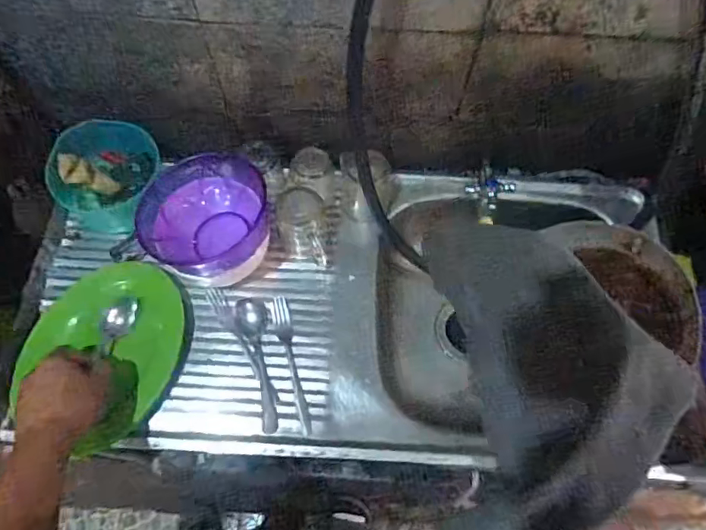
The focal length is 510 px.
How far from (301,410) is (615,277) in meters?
0.47

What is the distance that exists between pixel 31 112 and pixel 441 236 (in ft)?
2.06

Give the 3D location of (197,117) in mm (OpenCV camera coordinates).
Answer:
(-199, -189, 651)

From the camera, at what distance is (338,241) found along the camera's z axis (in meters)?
0.73

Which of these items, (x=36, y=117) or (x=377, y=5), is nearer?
(x=377, y=5)

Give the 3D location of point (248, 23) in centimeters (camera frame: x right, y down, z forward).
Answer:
(-11.3, -26.2, 55.2)

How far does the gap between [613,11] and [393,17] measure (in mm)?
223

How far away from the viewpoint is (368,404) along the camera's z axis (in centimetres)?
63.0

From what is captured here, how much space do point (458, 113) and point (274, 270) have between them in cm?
32.0

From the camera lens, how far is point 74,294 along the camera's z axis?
650mm

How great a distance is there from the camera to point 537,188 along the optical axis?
785 mm

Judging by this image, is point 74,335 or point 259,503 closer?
point 74,335

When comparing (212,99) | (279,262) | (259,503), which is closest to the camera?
(212,99)

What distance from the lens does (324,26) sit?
0.54 meters

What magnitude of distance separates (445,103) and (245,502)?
109.3cm

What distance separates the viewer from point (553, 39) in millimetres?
561

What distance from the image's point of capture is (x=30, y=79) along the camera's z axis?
61.3cm

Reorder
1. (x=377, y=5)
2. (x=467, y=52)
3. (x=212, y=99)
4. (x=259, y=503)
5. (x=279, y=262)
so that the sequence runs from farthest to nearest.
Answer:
(x=259, y=503) → (x=279, y=262) → (x=212, y=99) → (x=467, y=52) → (x=377, y=5)

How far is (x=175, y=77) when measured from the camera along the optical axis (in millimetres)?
609

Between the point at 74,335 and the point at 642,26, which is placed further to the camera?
the point at 74,335

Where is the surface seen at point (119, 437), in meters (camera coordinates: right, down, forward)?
(-0.275, 0.203, 0.599)

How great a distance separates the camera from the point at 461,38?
554mm

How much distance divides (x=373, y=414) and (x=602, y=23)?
1.651 feet
